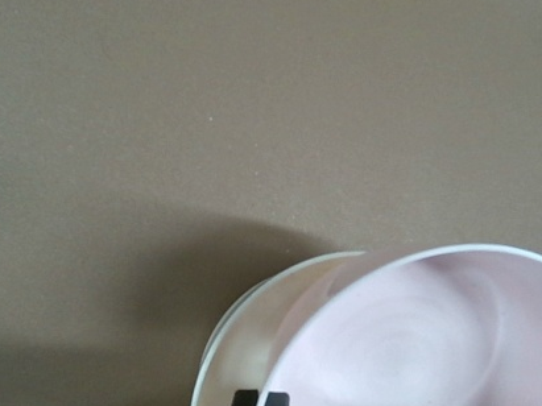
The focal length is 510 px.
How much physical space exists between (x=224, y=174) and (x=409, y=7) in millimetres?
118

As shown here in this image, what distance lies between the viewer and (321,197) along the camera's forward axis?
0.226 metres

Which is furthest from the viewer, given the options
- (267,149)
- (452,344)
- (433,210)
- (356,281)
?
(433,210)

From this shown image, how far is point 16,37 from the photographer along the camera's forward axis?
0.192 meters

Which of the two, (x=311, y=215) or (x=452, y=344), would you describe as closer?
(x=452, y=344)

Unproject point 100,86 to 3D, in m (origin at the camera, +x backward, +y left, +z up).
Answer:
(-0.200, 0.064, 0.044)

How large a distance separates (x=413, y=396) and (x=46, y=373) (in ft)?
0.448

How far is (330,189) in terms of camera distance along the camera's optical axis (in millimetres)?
227

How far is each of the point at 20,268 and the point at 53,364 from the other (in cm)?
3.8

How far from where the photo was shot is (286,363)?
6.69 inches

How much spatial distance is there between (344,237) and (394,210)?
1.13 inches

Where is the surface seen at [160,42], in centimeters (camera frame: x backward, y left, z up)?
(-20.7, 4.3, 6.2)

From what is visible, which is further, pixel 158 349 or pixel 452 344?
pixel 158 349

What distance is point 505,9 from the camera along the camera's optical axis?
0.843 ft

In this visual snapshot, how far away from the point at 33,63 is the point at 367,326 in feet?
0.500

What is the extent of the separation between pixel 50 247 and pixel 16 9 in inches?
3.37

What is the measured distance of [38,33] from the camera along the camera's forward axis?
0.194m

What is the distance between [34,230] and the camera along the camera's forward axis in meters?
0.191

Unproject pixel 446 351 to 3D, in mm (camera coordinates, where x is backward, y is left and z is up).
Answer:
(-174, -62, -52)

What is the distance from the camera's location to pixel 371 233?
0.231m

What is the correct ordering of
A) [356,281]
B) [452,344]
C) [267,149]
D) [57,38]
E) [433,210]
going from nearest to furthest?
[356,281], [452,344], [57,38], [267,149], [433,210]

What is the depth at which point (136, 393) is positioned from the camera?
0.655ft
